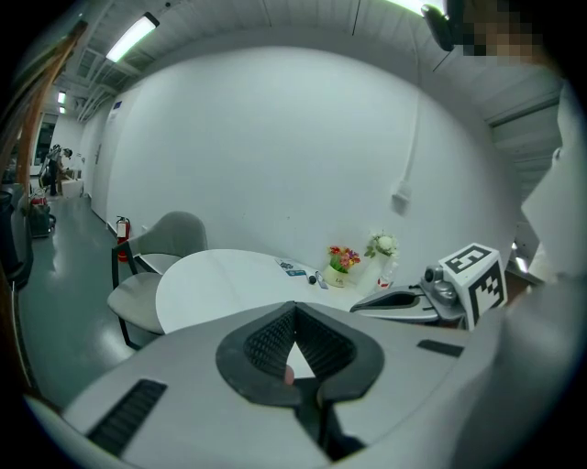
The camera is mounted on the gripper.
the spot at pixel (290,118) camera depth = 0.64 metres
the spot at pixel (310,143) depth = 0.65 metres
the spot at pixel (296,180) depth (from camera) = 0.70 metres
